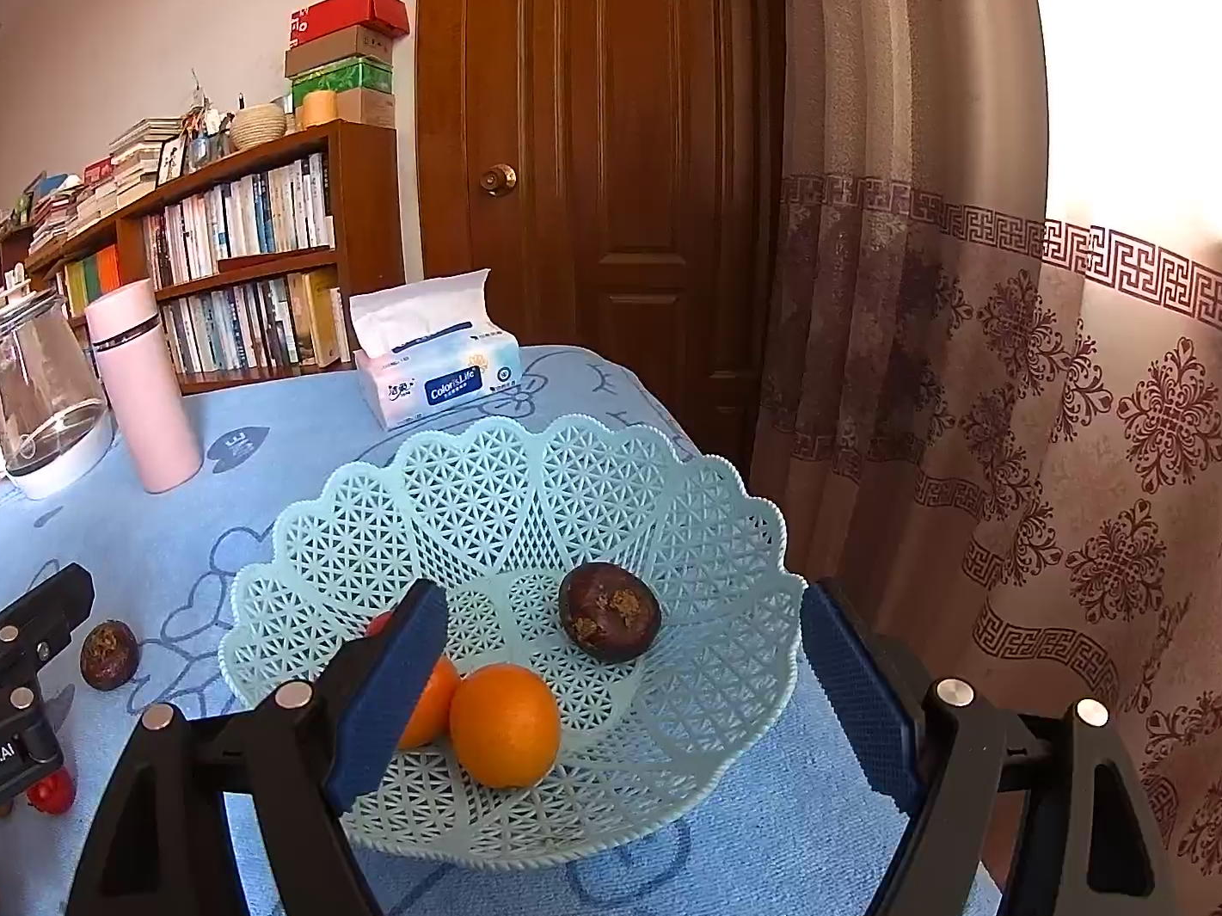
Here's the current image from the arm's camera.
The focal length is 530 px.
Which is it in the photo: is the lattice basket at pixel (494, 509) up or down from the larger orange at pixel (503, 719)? up
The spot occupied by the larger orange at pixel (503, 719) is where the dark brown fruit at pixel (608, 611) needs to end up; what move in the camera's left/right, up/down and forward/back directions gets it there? left by 3.1 cm, down by 2.1 cm and back by 5.0 cm
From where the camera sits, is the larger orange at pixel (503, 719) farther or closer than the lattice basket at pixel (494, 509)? closer
